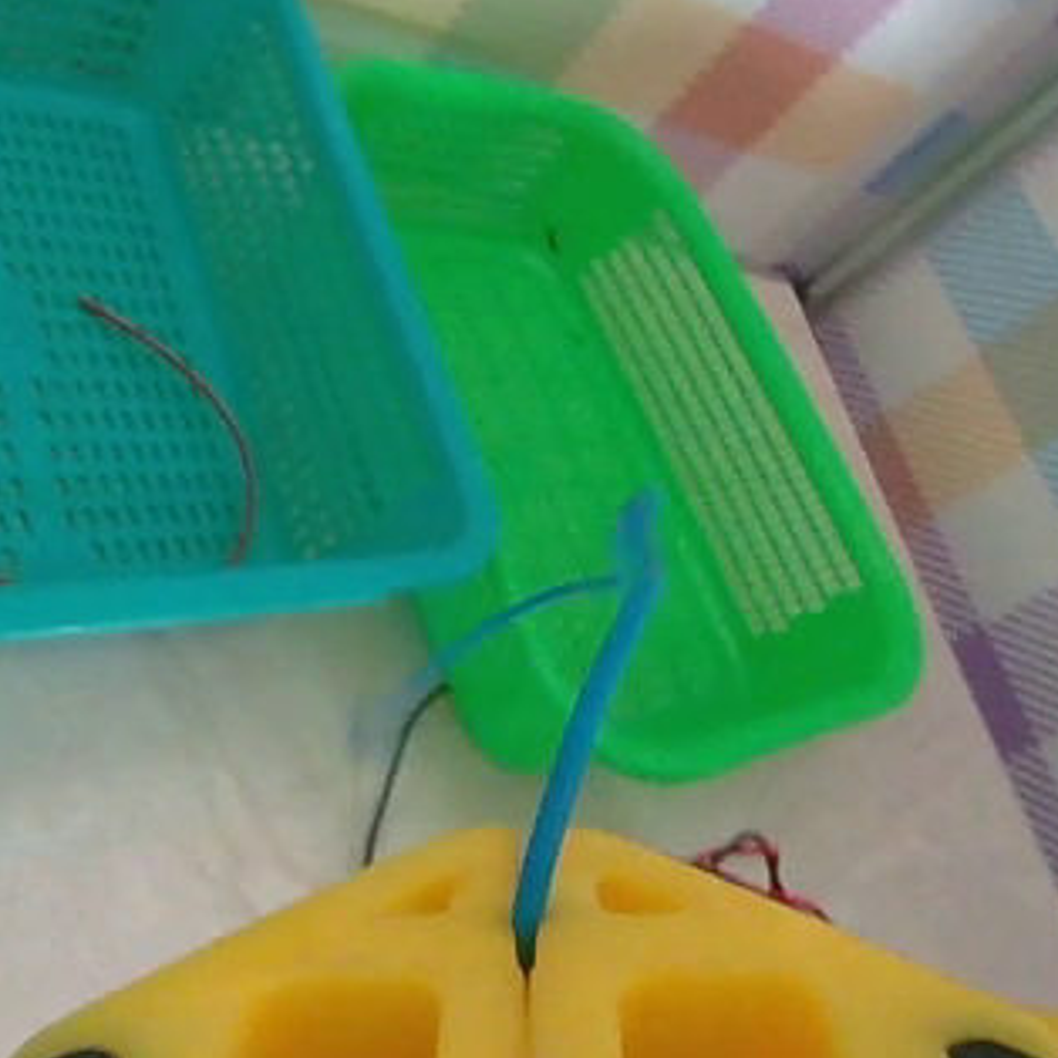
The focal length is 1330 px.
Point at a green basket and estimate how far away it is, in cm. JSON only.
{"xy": [614, 355], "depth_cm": 78.4}
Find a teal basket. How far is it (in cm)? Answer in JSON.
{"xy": [52, 45], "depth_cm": 62.7}
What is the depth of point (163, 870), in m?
0.471
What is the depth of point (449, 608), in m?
0.567
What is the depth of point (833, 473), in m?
0.697
